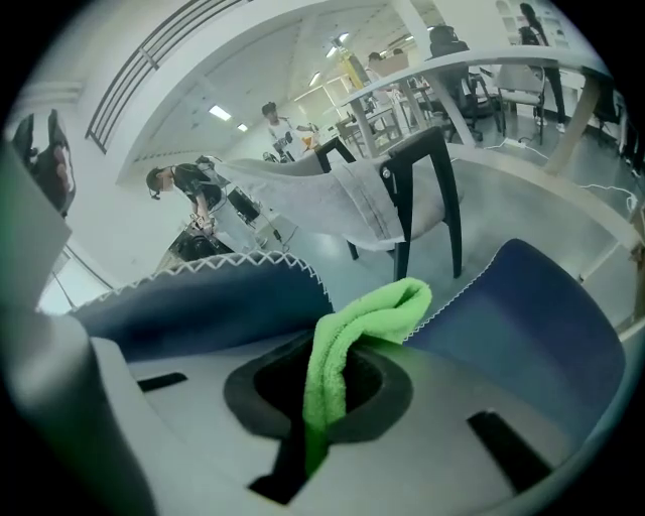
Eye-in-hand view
Q: What margin of depth does point [378, 247] have over the green cloth at pixel [357, 328] (cm)? Round it.
A: 27 cm
Q: Which one's further back, point [372, 365] or point [343, 283]?
A: point [343, 283]
Q: What's the distance between point [372, 365] and point [250, 338] (cm)? Round it.
A: 7 cm
Q: What's the z-distance of point [250, 338] from the camera (cm)? Round it.
A: 8 cm
Q: Guess how far point [374, 209] is from the lens. Use cm. Round it.
A: 22 cm
